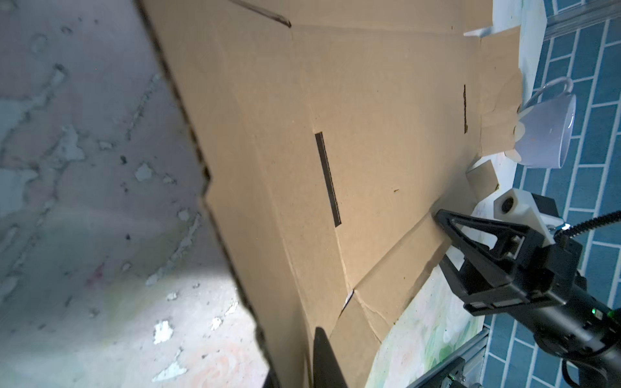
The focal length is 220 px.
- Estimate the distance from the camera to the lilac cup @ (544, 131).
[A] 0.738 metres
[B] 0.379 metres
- B
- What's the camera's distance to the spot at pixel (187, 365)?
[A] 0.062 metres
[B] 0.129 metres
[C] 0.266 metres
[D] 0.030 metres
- B
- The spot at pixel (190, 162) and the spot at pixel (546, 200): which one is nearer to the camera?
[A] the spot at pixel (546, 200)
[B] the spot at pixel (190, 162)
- B
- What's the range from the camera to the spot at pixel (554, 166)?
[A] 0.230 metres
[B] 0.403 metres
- B
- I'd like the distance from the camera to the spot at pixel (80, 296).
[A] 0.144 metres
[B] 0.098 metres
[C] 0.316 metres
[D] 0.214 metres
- B
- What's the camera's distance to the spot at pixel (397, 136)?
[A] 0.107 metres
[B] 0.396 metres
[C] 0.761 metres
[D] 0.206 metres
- D
